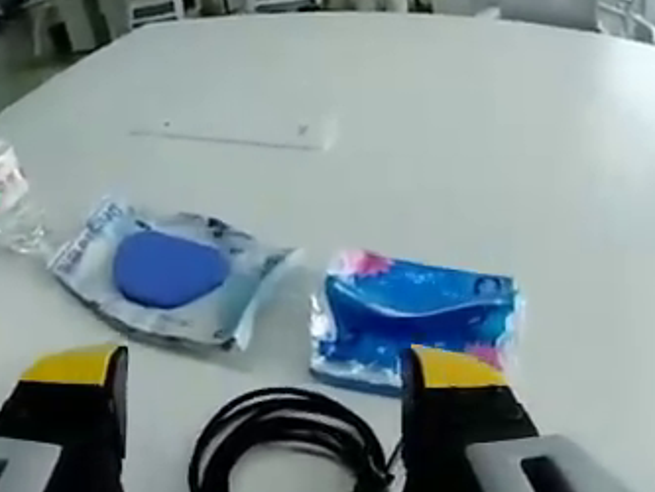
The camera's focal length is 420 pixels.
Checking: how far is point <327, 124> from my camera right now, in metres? 0.494 metres
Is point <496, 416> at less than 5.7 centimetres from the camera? nope
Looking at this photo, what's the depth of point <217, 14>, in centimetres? 312.9 centimetres
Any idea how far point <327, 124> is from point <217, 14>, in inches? 132.2 inches
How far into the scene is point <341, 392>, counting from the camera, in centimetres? 25.9 centimetres
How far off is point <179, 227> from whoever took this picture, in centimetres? 36.6 centimetres
